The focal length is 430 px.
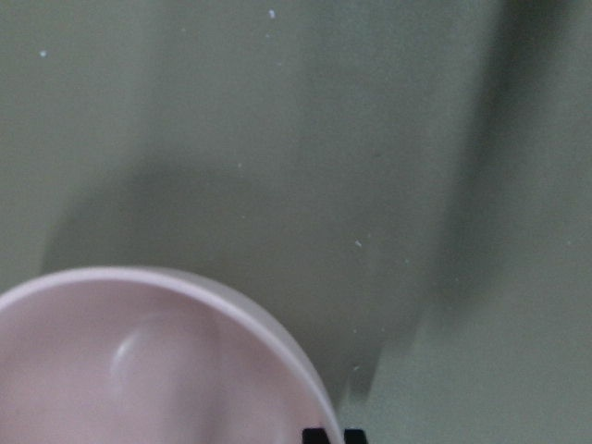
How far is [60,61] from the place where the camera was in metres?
0.166

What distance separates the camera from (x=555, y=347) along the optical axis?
0.164m

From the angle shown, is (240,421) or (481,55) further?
(240,421)

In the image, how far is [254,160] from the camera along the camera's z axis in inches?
6.49

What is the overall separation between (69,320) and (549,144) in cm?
18.8

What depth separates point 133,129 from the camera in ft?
0.549

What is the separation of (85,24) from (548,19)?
0.559 ft

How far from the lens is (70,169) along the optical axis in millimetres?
172

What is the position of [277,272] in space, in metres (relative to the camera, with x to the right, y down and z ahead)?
(-0.007, 0.021, 0.170)

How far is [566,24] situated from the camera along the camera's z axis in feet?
0.489

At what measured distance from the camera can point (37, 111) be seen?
170 mm

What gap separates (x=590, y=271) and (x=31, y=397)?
21.6 centimetres

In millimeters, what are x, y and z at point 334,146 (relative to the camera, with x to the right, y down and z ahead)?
(14, -28, 161)

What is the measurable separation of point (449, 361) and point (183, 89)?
0.148 m

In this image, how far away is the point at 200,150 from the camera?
166 millimetres

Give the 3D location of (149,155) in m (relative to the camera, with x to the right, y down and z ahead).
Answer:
(-0.058, -0.025, 0.168)

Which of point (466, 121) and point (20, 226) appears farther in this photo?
point (20, 226)

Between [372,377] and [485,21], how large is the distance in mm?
140

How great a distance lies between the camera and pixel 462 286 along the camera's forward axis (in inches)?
6.46

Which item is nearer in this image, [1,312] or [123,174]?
[1,312]

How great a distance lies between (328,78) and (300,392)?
12.0 centimetres
